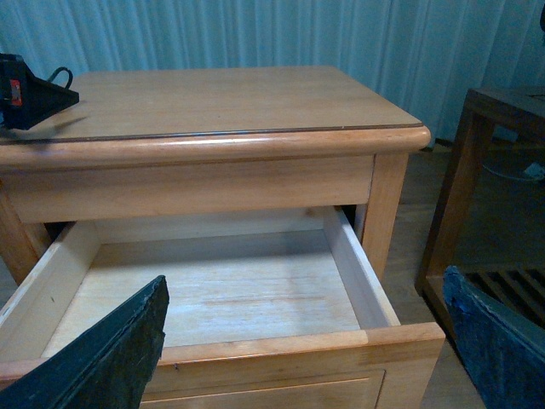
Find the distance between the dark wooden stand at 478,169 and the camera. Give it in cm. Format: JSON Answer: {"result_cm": 69.7}
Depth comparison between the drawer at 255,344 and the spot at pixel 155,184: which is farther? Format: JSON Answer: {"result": "spot at pixel 155,184"}
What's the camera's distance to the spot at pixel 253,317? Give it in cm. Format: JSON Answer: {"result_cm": 38.9}
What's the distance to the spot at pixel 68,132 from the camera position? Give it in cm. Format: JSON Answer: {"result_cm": 34.3}
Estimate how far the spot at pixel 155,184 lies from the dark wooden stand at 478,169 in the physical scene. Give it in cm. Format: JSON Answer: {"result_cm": 64.8}
